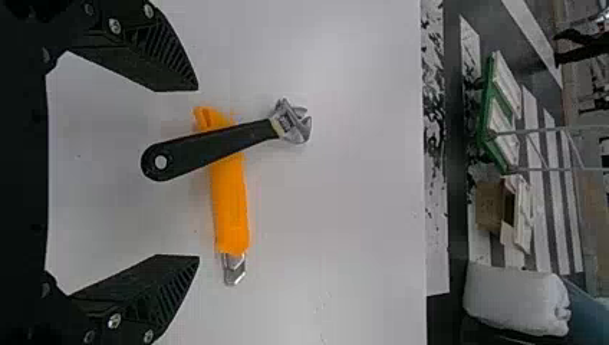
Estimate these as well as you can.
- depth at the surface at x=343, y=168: 15.3 inches.
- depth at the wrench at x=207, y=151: 9.3 inches.
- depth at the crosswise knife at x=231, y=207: 10.3 inches.
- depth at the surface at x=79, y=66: 8.6 inches.
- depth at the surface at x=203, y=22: 11.2 inches.
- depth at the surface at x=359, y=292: 15.0 inches.
